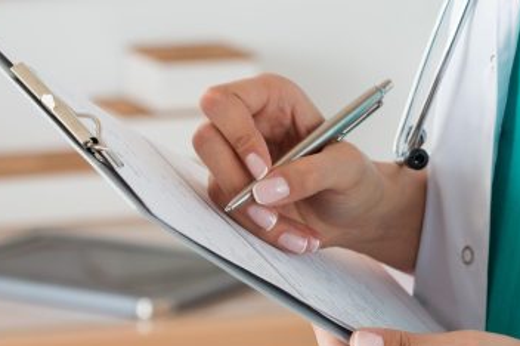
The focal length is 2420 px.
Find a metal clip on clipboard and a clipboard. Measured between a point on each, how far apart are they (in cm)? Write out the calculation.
Metal clip on clipboard: pixel (68, 117), depth ≈ 123.9 cm
Clipboard: pixel (111, 173), depth ≈ 120.7 cm
Difference across the image ≈ 3.9 cm
Depth difference = 123.9 − 120.7 = 3.2 cm
Total distance = √(difference across the image² + depth difference²) = √(3.9² + 3.2²) = 5.0 cm
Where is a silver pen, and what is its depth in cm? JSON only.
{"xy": [325, 133], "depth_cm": 139.8}
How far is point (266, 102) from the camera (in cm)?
145.0
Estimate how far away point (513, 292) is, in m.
1.45
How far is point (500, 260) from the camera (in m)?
1.46
